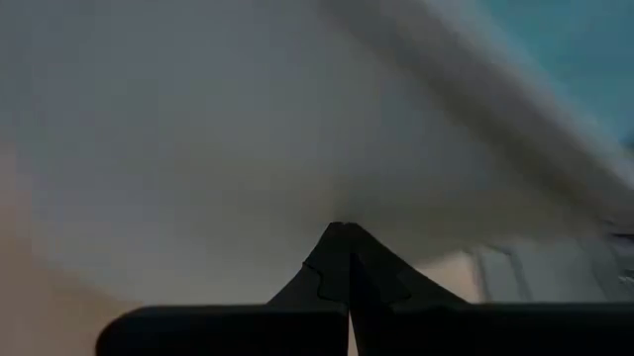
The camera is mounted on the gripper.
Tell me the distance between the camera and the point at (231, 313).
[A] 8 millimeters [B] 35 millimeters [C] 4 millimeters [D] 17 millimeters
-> B
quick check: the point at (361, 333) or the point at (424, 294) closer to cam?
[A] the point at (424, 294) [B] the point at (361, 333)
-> A
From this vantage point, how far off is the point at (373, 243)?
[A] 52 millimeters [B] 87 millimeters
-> B
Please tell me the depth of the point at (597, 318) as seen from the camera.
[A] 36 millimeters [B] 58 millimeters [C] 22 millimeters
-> A
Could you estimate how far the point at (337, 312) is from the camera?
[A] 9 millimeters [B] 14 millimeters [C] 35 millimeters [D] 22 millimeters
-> C
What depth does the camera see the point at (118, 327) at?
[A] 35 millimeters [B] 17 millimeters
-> A
